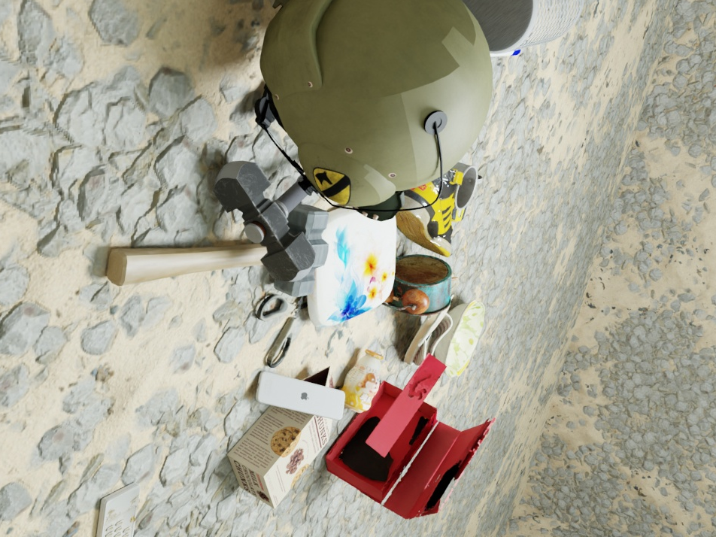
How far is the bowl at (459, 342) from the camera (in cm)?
160.5
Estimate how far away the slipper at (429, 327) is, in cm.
136.4
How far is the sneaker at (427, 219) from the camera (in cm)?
119.2
